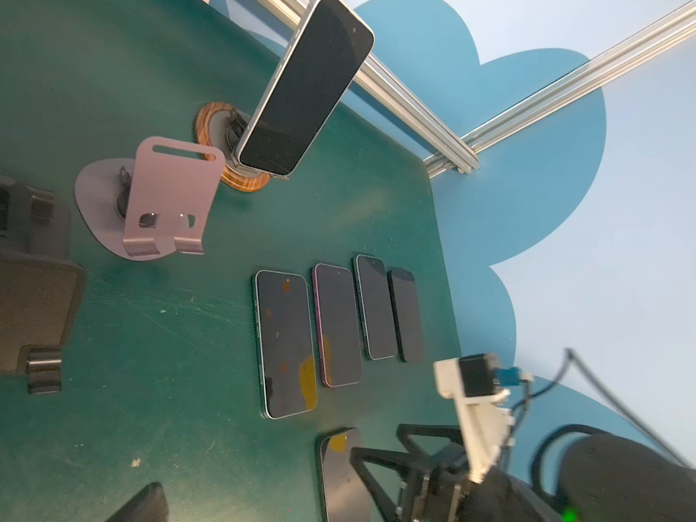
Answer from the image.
Getting the dark-screened phone at pixel (307,86) to the empty lilac stand at pixel (169,197) means moving it which way on screen, right or left?
Answer:
left
Relative to where the empty lilac stand at pixel (169,197) is in the frame, is the round wooden phone stand at pixel (210,118) up or down?
Answer:
up
If the robot picked up the dark-screened phone at pixel (307,86), which way would it have to carry it in the image to reach the empty lilac stand at pixel (169,197), down or up?
Answer:
down
